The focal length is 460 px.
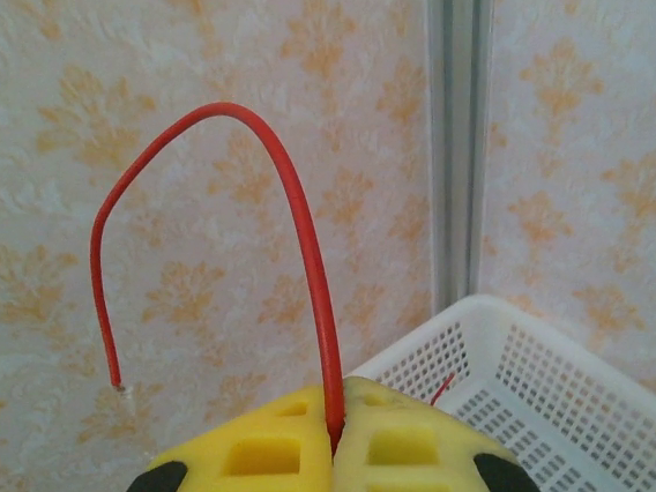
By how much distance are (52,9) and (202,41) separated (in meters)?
0.069

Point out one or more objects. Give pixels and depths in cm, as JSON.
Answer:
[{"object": "white basket", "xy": [574, 363], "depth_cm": 41.6}]

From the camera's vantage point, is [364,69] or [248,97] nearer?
[248,97]

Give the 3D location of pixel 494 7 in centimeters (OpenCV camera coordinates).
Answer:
(12.2, -17.4, 32.2)

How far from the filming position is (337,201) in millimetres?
357

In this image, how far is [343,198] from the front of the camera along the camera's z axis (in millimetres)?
359

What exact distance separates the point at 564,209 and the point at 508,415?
0.241 meters

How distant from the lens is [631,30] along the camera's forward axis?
0.263 m

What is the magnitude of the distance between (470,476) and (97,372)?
288mm

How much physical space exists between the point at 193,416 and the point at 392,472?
0.337 m

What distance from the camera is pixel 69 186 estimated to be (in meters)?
0.232

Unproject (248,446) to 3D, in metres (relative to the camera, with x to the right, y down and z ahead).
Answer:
(-0.012, 0.032, 0.072)

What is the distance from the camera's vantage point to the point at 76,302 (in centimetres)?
26.1

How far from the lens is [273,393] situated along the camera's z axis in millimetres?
412

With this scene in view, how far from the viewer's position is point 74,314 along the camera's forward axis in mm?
264

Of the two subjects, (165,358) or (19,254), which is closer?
(19,254)

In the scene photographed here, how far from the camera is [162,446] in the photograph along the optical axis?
0.354 metres
